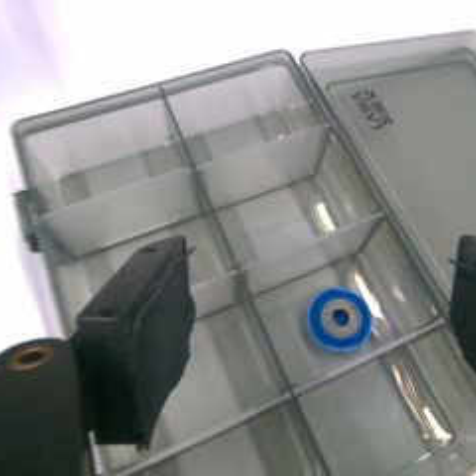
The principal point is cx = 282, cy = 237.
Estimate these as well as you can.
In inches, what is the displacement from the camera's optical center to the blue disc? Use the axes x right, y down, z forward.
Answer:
(1.0, 1.4, 7.8)
